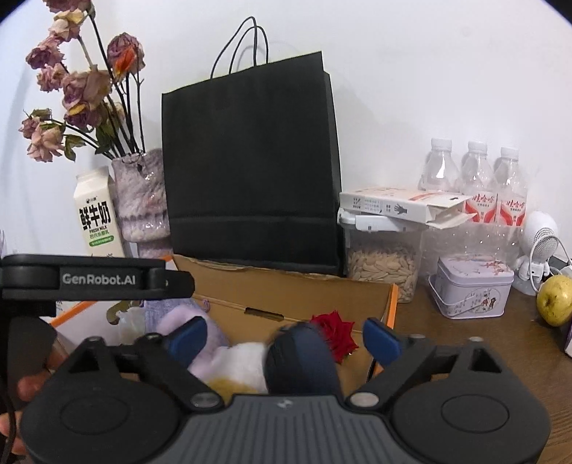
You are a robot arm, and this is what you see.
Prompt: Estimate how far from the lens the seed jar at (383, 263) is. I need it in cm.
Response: 33.1 centimeters

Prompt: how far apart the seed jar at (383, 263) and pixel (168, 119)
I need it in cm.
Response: 36.2 centimeters

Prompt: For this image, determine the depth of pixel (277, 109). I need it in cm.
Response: 29.5 centimeters

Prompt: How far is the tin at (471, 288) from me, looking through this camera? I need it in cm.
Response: 27.0 centimeters

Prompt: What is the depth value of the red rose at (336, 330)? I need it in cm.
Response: 25.7 centimeters

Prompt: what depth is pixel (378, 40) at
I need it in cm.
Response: 32.8 centimeters

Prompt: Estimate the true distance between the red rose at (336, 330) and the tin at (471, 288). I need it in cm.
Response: 17.9 centimeters

